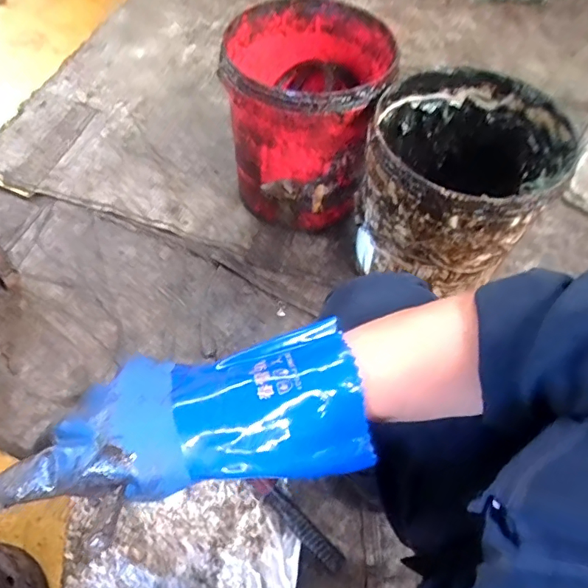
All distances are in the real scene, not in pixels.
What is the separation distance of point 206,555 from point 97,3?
1452 mm

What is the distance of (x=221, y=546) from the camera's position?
0.687 m

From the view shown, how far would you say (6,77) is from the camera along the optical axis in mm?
1402

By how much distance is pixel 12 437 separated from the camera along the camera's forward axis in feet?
2.553

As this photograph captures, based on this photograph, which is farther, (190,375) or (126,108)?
(126,108)

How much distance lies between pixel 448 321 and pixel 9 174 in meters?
1.057

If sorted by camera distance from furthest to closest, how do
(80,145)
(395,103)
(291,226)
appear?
1. (80,145)
2. (291,226)
3. (395,103)

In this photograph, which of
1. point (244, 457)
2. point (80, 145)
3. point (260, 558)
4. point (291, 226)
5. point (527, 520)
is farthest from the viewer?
point (80, 145)

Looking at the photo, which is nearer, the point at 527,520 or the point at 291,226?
the point at 527,520

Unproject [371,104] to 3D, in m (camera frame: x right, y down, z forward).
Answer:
(0.125, -0.306, 0.803)

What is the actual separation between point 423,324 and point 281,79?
2.720 feet

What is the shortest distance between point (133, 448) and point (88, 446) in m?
0.029

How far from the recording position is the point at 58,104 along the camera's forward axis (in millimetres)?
1196

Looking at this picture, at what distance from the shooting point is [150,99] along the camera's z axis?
1.257m

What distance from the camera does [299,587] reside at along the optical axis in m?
0.703

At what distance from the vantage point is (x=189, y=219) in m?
1.029

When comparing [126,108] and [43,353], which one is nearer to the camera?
[43,353]

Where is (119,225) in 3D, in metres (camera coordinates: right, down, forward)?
(-0.361, -0.142, 1.017)

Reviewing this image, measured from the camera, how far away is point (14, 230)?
3.295 ft

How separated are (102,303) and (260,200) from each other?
36.3 cm

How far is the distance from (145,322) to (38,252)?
11.36 inches

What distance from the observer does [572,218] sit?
3.471 feet

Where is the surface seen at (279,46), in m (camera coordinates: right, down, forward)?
(-0.030, -0.490, 0.982)
